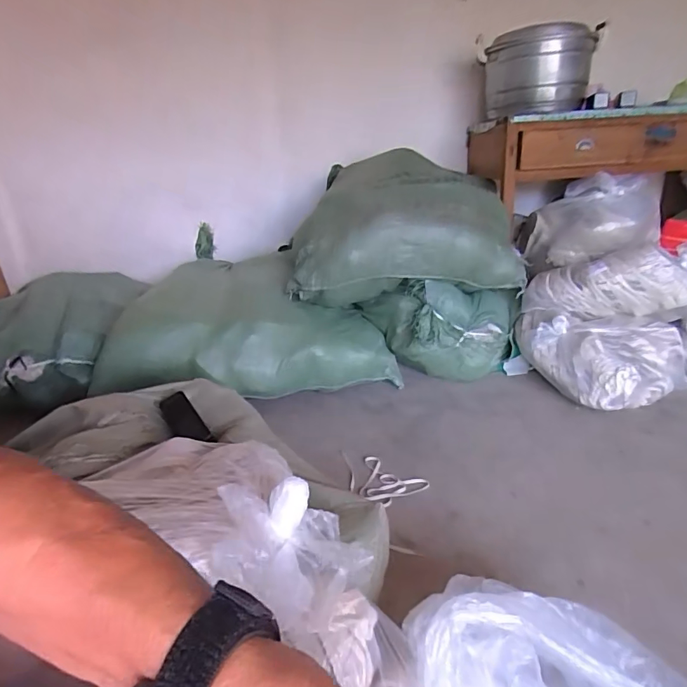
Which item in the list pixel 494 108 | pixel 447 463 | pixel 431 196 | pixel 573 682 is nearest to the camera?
pixel 573 682

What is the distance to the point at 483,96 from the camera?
1.866 metres

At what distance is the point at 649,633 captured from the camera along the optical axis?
67.5cm

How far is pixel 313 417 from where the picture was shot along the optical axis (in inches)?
52.49

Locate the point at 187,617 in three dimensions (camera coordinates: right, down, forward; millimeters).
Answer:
(-59, 103, 172)

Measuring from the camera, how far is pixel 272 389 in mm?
1377

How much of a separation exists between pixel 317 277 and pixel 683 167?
151.2 centimetres

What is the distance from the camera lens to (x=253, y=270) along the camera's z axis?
6.114ft

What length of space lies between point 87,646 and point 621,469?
1139 millimetres

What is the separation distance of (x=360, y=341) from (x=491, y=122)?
1.082 meters

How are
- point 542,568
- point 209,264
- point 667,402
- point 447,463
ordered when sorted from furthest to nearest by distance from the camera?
point 209,264, point 667,402, point 447,463, point 542,568

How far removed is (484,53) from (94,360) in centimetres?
174.7

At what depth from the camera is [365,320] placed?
1538 mm

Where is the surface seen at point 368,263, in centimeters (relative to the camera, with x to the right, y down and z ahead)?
(7.9, -25.2, 143.1)

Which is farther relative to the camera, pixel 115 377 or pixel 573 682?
pixel 115 377

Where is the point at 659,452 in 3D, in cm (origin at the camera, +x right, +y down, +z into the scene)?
(74.4, 25.6, 107.2)

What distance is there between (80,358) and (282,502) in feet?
3.859

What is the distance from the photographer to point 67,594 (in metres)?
0.183

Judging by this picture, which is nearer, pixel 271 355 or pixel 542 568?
pixel 542 568

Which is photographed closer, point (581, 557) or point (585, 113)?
point (581, 557)

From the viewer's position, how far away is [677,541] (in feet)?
2.782

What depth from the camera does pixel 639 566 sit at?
801 mm

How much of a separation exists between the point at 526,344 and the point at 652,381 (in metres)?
0.345
